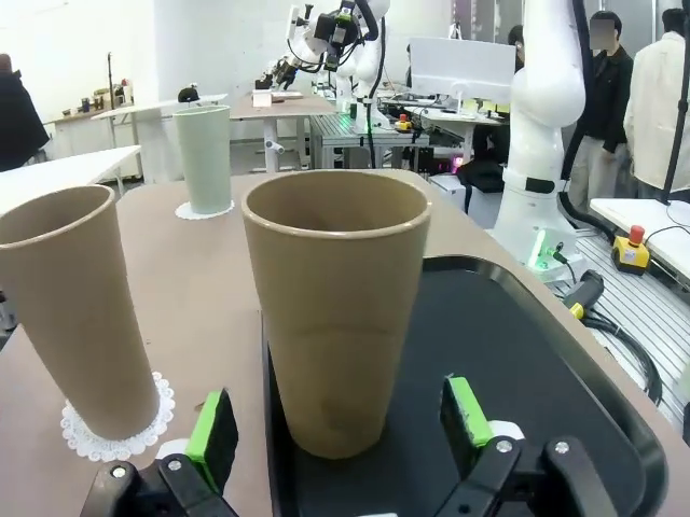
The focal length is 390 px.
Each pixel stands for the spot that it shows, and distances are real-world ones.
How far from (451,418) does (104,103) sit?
452.6 centimetres

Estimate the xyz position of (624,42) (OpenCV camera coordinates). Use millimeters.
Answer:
(2280, -1782, 2189)

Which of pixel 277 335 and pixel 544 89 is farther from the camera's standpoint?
pixel 544 89

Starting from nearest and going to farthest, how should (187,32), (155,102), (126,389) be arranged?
1. (126,389)
2. (155,102)
3. (187,32)

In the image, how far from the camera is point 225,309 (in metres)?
0.361

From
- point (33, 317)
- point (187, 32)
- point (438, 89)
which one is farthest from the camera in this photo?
point (187, 32)

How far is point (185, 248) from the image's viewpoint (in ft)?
1.555

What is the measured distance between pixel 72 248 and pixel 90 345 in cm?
5.8

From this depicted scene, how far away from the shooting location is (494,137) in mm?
2397

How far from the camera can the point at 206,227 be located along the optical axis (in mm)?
525

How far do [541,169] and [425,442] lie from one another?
1.879 feet

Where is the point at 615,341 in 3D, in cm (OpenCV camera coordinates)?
(44.4, 13.0, 52.0)

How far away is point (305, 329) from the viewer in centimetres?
16.1

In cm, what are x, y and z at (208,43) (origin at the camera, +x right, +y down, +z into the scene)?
(-169.0, -275.6, 418.7)

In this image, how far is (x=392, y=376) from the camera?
0.671ft

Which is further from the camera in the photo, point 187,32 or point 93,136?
point 187,32

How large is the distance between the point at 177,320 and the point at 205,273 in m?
0.088

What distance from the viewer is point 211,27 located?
4097 millimetres

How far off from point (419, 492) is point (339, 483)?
4.8cm

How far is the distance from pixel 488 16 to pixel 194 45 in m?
3.679

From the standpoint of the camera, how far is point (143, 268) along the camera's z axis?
0.425m

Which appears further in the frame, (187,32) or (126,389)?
(187,32)

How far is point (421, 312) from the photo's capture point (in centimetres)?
35.7
